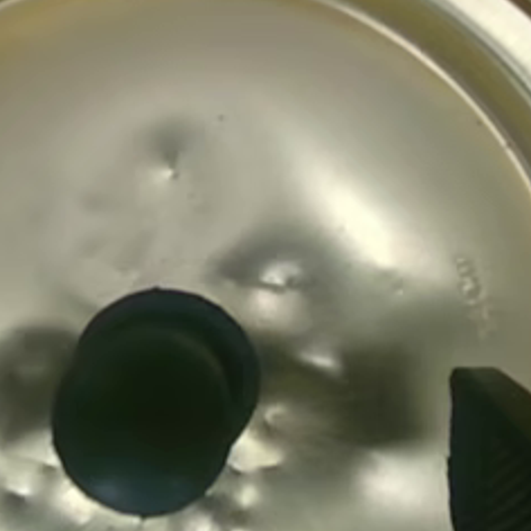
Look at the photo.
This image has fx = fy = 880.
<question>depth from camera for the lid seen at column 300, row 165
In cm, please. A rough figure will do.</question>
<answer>14 centimetres</answer>
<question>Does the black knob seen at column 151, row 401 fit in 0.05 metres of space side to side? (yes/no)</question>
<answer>yes</answer>
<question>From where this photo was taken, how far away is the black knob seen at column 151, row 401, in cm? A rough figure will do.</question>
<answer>11 centimetres</answer>
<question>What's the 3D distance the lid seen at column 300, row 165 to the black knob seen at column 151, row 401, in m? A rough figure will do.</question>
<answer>0.05 metres</answer>
